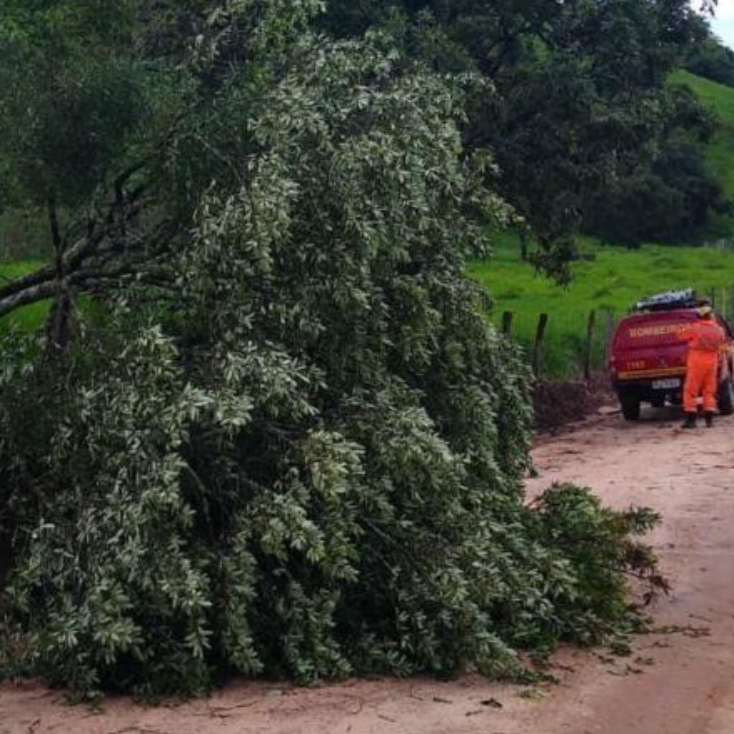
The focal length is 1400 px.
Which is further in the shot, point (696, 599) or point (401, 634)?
point (696, 599)

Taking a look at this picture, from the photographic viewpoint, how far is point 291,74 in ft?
30.5

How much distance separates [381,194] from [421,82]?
129cm

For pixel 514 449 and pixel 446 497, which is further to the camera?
pixel 514 449

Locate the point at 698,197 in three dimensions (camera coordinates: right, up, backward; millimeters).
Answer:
(17211, 8846, -74231)

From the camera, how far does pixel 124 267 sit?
963cm

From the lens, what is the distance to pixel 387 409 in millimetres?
7942

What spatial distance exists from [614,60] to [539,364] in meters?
5.93

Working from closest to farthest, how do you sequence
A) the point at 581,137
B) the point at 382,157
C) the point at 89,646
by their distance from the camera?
the point at 89,646, the point at 382,157, the point at 581,137

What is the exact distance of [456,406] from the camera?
8907 millimetres

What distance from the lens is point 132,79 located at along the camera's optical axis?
30.6 ft

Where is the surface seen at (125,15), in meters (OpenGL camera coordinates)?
(-2.34, 3.41, -13.39)

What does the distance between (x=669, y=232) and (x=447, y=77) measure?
209 ft

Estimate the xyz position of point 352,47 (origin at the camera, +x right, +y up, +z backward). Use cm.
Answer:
(-10, 222, -969)

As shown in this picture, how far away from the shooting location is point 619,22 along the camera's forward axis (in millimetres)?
18819

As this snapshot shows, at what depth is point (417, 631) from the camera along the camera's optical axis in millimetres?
7513

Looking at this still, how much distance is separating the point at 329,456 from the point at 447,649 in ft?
4.03

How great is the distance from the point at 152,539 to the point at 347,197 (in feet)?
7.98

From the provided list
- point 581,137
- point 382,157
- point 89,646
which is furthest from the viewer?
point 581,137

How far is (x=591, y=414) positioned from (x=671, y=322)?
9.62ft

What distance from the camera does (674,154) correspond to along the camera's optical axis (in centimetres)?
7099

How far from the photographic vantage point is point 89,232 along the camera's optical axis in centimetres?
995
